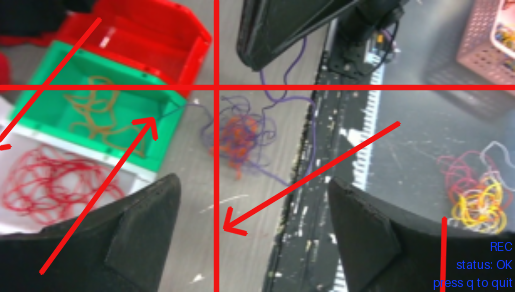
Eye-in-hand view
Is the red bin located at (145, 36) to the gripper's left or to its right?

left

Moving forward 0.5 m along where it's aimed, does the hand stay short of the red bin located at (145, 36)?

no

